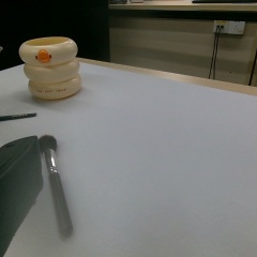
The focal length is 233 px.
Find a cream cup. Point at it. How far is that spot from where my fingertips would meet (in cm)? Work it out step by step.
Where the fingertips would meet: pixel (150, 146), depth: about 11.2 cm
Cream cup: pixel (50, 70), depth: about 39.9 cm
Forward = object depth - fingertip depth = 39.9 - 11.2 = 28.7 cm
Right of the fingertips: about -14.9 cm
Down from the fingertips: about -10.9 cm
Distance = sqrt(forward^2 + right^2 + down^2) = sqrt(28.7^2 + (-14.9)^2 + (-10.9)^2) = 34.1 cm
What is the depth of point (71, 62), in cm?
42.1
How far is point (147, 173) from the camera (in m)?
0.254
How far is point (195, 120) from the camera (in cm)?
35.0
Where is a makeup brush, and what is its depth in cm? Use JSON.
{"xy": [54, 184], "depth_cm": 23.4}
